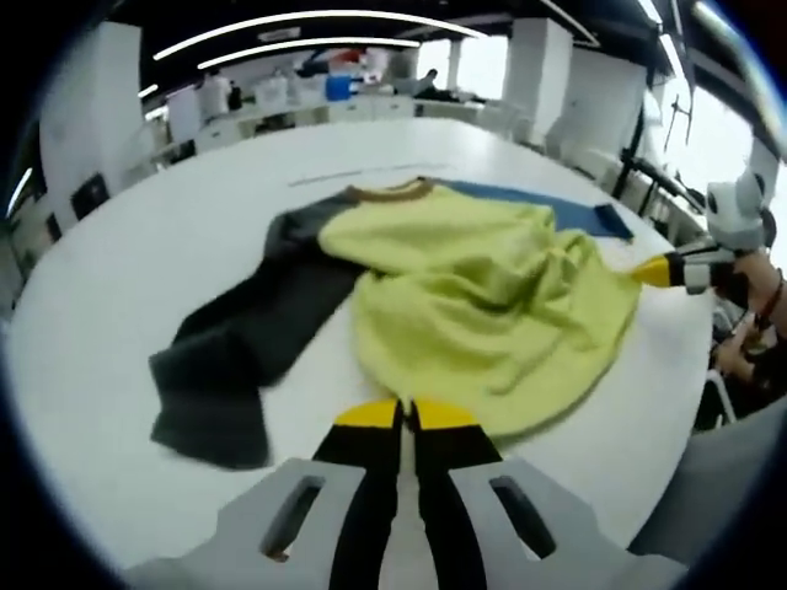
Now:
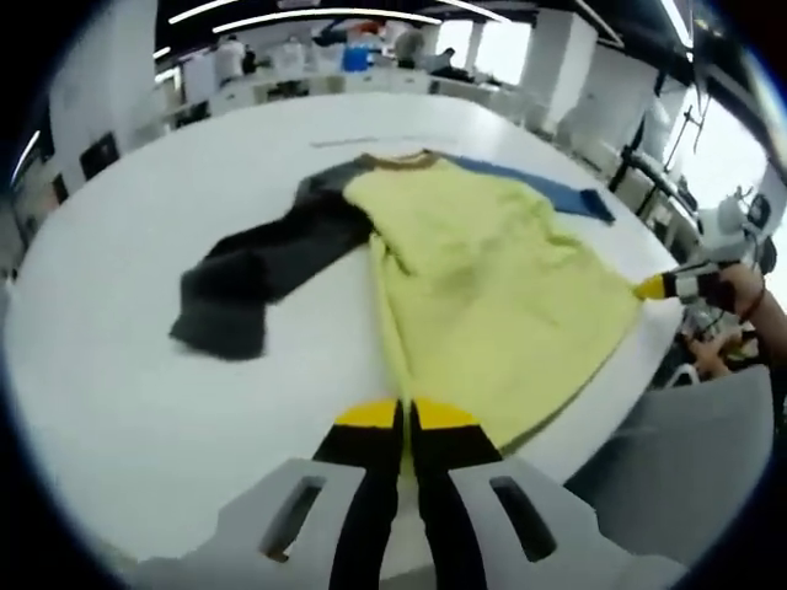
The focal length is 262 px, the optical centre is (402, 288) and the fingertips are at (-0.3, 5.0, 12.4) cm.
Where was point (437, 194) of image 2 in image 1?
[435, 225]
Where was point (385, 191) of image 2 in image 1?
[375, 226]
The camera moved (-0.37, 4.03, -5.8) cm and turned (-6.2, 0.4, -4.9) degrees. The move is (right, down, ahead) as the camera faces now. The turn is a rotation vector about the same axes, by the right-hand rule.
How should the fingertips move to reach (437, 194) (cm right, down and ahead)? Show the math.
In image 1: (435, 225)
Lens distortion: too large to triangulate
Depth ≈ 27.8 cm
Right of the camera ≈ 3.8 cm
Down from the camera ≈ -10.5 cm
Offset = (right, down, depth) - fingertips = (3.8, -10.5, 27.8) - (-0.3, 5.0, 12.4) = (4.1, -15.5, 15.4) cm
Between the fingers? no
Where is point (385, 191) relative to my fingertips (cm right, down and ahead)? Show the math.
In image 1: (375, 226)
Lens distortion: too large to triangulate
Depth ≈ 26.7 cm
Right of the camera ≈ -1.9 cm
Down from the camera ≈ -10.5 cm
Offset = (right, down, depth) - fingertips = (-1.9, -10.5, 26.7) - (-0.3, 5.0, 12.4) = (-1.6, -15.5, 14.3) cm
Between the fingers? no
